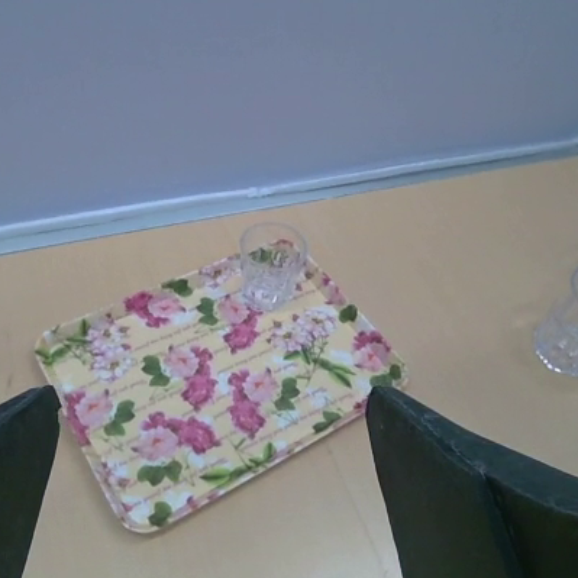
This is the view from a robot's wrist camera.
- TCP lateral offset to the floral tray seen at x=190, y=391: Left 0.033 meters
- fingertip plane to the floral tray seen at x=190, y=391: 0.201 meters
